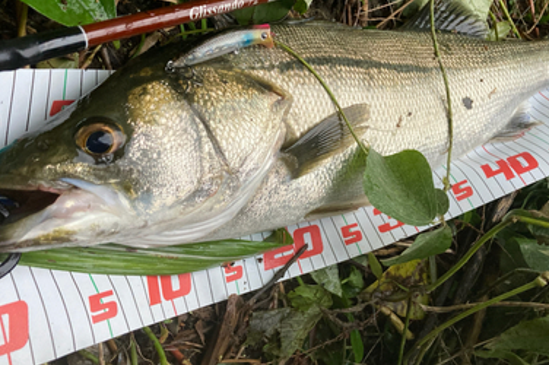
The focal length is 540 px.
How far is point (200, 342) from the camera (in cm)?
50.5
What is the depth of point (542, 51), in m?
0.609
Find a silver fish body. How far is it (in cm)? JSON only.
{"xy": [267, 124], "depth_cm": 42.1}
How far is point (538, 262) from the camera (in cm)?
48.5
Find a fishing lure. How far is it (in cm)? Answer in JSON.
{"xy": [224, 45], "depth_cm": 41.6}
